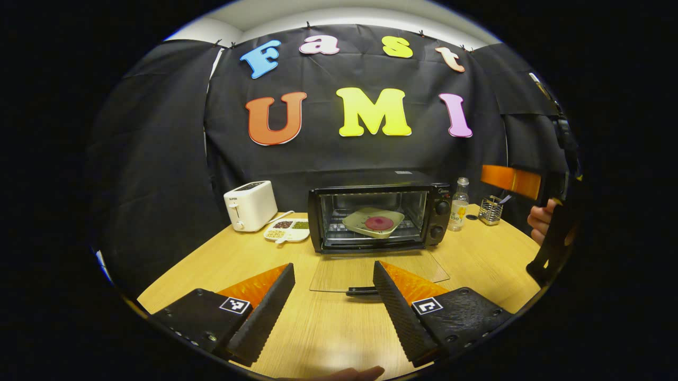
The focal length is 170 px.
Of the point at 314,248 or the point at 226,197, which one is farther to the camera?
the point at 226,197

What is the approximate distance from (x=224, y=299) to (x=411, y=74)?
0.996 meters

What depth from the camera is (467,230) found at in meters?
0.413

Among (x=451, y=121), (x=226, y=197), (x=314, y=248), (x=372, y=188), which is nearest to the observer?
(x=372, y=188)

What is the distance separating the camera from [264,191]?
58.1 centimetres

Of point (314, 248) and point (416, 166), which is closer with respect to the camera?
point (314, 248)

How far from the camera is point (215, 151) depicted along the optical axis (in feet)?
2.209

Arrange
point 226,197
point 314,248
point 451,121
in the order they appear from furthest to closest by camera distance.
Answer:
point 451,121, point 226,197, point 314,248

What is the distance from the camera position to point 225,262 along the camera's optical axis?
0.345 m

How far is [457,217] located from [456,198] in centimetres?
6.8

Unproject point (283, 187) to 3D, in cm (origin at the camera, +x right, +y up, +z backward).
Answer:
(-24.5, 3.3, -75.2)

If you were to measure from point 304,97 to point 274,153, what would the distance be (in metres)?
0.333

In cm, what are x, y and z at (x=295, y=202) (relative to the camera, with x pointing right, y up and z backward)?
(-19.1, -5.1, -77.2)

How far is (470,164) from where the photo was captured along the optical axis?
2.136 ft

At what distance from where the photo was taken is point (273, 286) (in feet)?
0.311

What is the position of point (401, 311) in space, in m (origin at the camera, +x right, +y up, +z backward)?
(0.037, -0.077, -0.069)

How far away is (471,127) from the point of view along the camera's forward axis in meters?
0.595

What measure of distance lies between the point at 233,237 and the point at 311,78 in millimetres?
847

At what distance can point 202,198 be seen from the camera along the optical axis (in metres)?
0.628

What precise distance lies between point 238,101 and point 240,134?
0.206 m

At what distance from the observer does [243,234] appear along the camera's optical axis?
505 millimetres

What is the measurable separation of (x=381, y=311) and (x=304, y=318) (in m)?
0.133

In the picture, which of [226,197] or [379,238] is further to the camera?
[226,197]
